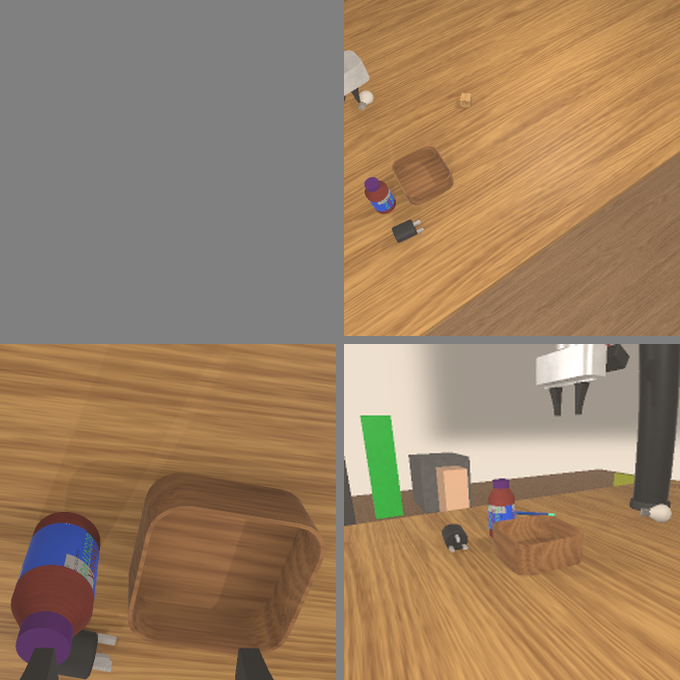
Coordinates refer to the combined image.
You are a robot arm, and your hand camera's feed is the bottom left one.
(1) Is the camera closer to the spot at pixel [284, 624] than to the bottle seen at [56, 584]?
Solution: no
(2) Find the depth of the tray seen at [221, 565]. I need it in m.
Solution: 0.37m
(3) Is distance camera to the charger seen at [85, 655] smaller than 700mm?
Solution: yes
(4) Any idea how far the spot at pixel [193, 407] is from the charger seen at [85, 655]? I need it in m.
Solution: 0.21m
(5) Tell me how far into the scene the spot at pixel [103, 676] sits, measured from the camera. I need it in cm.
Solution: 43cm
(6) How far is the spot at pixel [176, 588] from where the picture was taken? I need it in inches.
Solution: 15in
